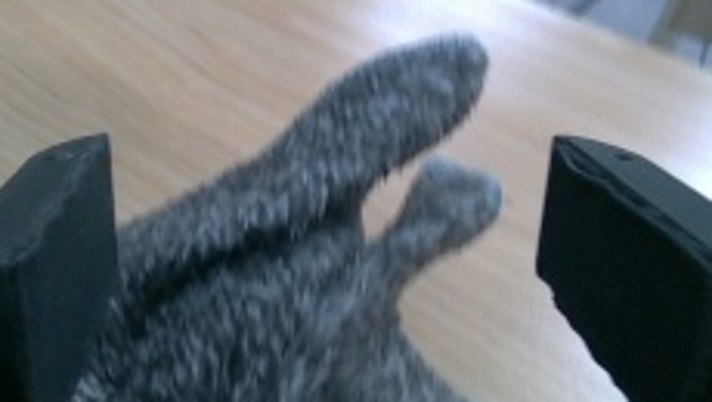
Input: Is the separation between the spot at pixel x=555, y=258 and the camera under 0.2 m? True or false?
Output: True
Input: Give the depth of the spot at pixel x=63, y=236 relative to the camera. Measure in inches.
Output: Close to 2.9 in.
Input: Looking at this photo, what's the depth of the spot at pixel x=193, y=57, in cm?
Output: It's roughly 32.7 cm from the lens.
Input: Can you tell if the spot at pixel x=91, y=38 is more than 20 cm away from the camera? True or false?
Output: True
